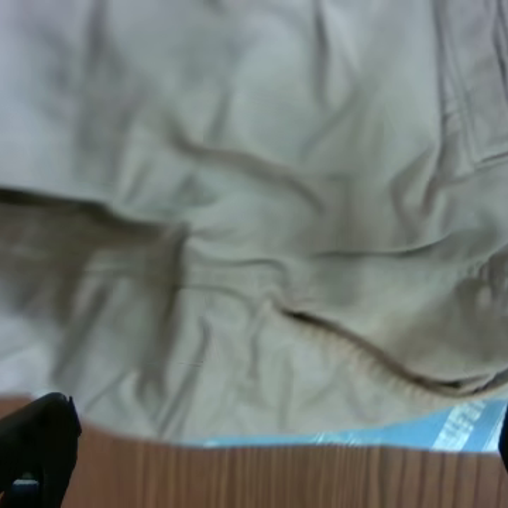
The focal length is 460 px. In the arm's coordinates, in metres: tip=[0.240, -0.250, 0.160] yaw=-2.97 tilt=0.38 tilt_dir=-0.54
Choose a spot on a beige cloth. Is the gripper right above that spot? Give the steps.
Beige cloth: pixel (404, 182)
Spot straight below the gripper: (362, 289)
Error right in the picture ≈ 0.016 m
Error up in the picture ≈ 0.045 m
Picture right, in the arm's axes = (cos(yaw), sin(yaw)) = (cos(-2.97), sin(-2.97)) = (-0.985, -0.171)
Picture up, in the arm's axes = (-sin(yaw), cos(yaw)) = (0.171, -0.985)
Move = error right × picture right + error up × picture up = 0.016 × (-0.985, -0.171) + 0.045 × (0.171, -0.985) = (-0.008, -0.047) m
Goal = tip + move = (0.240, -0.250) + (-0.008, -0.047) = (0.232, -0.297) m
Distance to move = √((-0.008)² + (-0.047)²) = 0.048 m
Lined up (within 0.02 m)? 0.048 ≥ 0.02, so no
